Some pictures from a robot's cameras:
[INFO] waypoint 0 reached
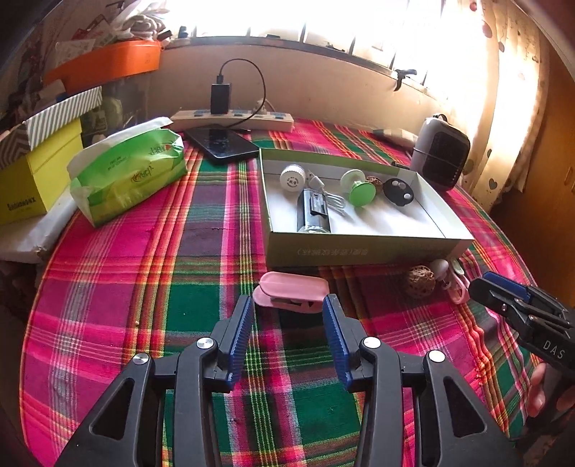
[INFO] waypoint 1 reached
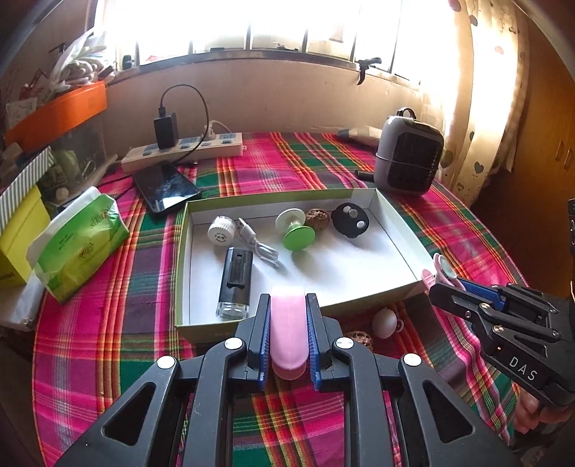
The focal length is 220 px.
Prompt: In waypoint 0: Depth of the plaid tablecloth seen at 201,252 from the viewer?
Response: 167 mm from the camera.

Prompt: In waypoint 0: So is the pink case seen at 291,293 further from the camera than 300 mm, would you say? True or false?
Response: false

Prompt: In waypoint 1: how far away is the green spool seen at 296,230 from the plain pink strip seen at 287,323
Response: Close to 125 mm.

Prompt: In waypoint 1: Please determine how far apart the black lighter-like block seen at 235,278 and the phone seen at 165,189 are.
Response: Somewhere around 207 mm.

